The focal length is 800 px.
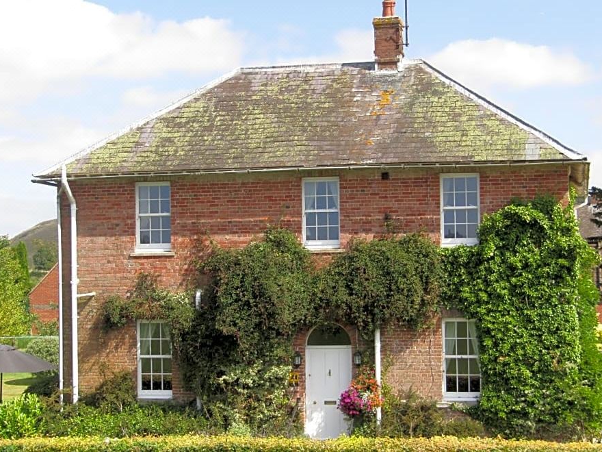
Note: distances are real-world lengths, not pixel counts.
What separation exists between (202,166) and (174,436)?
6271 mm

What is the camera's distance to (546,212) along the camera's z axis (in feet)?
56.1

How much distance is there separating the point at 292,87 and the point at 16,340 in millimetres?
23851

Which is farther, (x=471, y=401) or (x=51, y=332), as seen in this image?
(x=51, y=332)

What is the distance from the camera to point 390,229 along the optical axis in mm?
18024

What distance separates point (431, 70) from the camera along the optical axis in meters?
20.3

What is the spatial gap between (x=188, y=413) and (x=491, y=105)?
9.96 meters

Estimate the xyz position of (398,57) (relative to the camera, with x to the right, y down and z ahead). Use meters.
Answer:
(2.53, -4.36, 20.68)

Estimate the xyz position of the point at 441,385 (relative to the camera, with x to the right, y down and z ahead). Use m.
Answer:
(3.12, 3.55, 17.69)

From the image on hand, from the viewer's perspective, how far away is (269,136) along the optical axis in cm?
1914

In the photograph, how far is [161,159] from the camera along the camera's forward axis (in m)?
19.0

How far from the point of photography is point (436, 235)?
17880 mm

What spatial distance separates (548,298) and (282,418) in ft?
20.9

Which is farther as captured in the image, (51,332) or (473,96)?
(51,332)

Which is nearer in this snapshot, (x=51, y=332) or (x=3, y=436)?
(x=3, y=436)

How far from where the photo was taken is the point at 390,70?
20617 mm

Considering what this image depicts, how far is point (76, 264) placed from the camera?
19.2m

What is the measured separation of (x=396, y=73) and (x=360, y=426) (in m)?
8.92

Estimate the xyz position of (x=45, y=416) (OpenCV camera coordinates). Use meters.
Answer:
(-5.59, 4.16, 17.47)

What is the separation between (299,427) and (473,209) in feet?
20.4

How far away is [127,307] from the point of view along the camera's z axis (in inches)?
728
